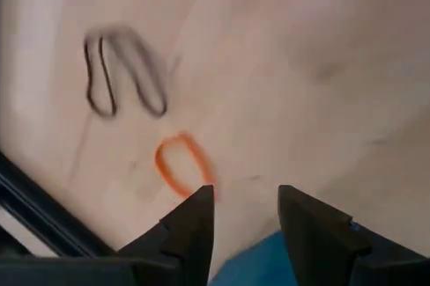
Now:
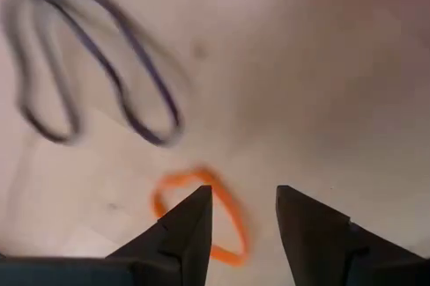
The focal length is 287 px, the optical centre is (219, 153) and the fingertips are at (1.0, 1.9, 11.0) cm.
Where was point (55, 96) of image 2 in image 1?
[105, 89]
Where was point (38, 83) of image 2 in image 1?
[96, 80]
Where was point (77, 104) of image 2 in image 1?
[115, 96]
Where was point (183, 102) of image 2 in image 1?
[169, 90]
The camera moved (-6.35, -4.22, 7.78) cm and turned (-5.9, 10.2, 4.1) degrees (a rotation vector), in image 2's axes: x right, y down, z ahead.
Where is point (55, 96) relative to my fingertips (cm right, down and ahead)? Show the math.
Match in image 1: (105, 89)
Lens distortion: small
Without the rotation = (105, 89) rotated by (5.9, -10.2, -4.1) degrees = (30, 61)
Shift in y = 61 - 96 = -35 px
Pixels from centre = 61 - 153 = -92 px
Depth = (focal length * move down - pixels from centre * move ahead) / shift = (287 * (-4.22) - (-92) * 7.78) / (-35) = (-1211.14 - (-715.76)) / (-35) = -495.38 / (-35) = 14.2 cm
Right of the camera = (x - centre x) * depth / focal length = (55 - 219) * 14.2 / 287 = -8.1 cm
Down from the camera = (y - centre y) * depth / focal length = (96 - 153) * 14.2 / 287 = -2.8 cm
From the fingertips = (right, down, depth) - fingertips = (-8.1, -2.8, 14.2) - (1.0, 1.9, 11.0) = (-9.1, -4.7, 3.2) cm
Between the fingers? no
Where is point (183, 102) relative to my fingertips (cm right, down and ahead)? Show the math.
Match in image 1: (169, 90)
Lens distortion: small
Without the rotation = (169, 90) rotated by (5.9, -10.2, -4.1) degrees = (106, 60)
Shift in x = 106 - 183 = -77 px
Pixels from centre = 106 - 219 = -113 px
Depth = (focal length * move right - pixels from centre * move ahead) / shift = (287 * (-6.35) - (-113) * 7.78) / (-77) = (-1822.45 - (-879.14)) / (-77) = -943.31 / (-77) = 12.3 cm
Right of the camera = (x - centre x) * depth / focal length = (183 - 219) * 12.3 / 287 = -1.5 cm
Down from the camera = (y - centre y) * depth / focal length = (102 - 153) * 12.3 / 287 = -2.2 cm
From the fingertips = (right, down, depth) - fingertips = (-1.5, -2.2, 12.3) - (1.0, 1.9, 11.0) = (-2.5, -4.1, 1.3) cm
Between the fingers? no
